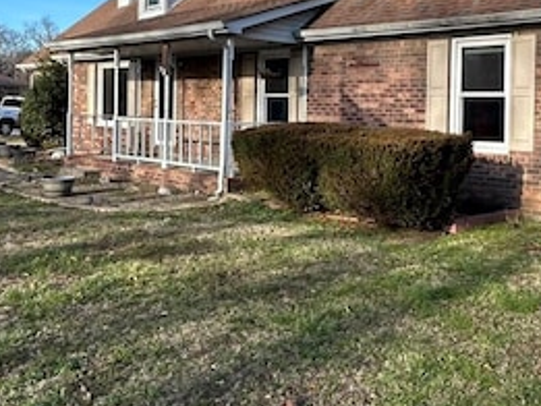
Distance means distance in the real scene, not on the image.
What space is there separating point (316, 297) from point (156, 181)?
26.8 feet

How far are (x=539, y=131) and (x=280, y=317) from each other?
214 inches

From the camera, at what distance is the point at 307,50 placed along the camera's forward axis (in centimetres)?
1256

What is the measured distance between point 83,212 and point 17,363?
239 inches

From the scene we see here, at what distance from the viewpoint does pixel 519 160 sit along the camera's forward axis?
372 inches

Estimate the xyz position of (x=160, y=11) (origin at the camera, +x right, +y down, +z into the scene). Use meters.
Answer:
(-2.48, -4.38, 16.29)

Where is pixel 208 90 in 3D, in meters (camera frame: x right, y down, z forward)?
(-1.29, -2.41, 15.22)

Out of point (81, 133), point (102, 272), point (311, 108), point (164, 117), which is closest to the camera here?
point (102, 272)

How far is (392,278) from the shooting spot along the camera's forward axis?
21.0 ft

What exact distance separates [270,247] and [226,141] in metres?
4.19

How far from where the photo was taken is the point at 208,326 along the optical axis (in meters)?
5.19

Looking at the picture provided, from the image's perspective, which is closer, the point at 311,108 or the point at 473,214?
the point at 473,214

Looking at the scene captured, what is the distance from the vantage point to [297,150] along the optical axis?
9.79 meters

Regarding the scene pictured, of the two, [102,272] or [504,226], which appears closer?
[102,272]

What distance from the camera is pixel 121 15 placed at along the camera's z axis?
59.9 feet

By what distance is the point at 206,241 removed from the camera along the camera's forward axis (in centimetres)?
826

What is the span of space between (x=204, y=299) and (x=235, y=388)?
5.92 feet

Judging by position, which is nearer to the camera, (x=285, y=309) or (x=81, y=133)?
(x=285, y=309)

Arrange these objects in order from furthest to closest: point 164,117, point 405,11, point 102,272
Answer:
point 164,117 → point 405,11 → point 102,272

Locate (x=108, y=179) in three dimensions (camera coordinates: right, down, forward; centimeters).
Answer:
(-311, -52, 1449)

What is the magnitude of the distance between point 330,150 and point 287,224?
1097 mm

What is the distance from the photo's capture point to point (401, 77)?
1076 cm

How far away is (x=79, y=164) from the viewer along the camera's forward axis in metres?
16.5
